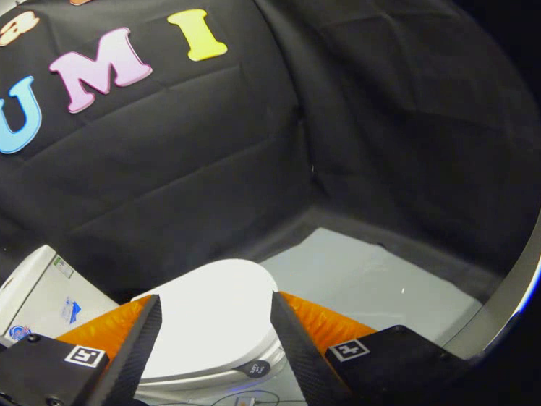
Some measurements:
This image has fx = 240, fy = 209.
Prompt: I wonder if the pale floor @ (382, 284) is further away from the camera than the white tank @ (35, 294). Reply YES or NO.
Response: YES

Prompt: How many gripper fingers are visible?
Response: Two gripper fingers are visible.

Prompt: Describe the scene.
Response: A white toilet with its lid closed stands on a pale grey floor, surrounded by black fabric walls. Colourful letters are stuck on the fabric at the upper left. Two gripper fingers with orange inner parts reach in from the bottom of the view.

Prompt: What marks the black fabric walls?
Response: Creases and fold lines

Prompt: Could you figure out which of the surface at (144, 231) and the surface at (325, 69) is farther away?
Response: surface at (144, 231)

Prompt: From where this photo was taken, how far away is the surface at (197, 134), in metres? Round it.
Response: 0.82

